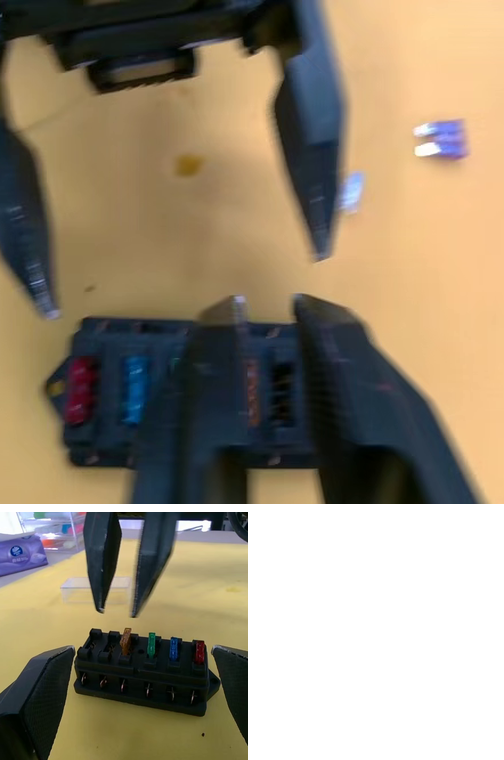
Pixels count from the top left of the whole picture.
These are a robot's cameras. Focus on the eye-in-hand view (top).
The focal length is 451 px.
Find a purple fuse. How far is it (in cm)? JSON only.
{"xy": [440, 139], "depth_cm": 20.4}
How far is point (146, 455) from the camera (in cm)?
6.2
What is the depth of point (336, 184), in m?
0.12
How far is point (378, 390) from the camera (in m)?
0.07
